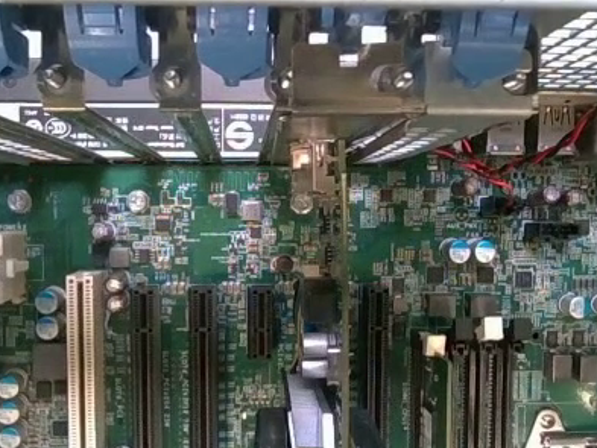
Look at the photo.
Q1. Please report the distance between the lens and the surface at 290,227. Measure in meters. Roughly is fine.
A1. 0.22

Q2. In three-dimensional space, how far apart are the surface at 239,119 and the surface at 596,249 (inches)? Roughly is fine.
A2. 6

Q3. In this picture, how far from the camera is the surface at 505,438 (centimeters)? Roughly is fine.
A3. 22

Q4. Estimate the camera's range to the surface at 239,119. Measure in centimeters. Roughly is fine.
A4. 12

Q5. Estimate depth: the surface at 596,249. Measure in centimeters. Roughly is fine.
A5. 23

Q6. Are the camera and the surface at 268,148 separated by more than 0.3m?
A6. No.

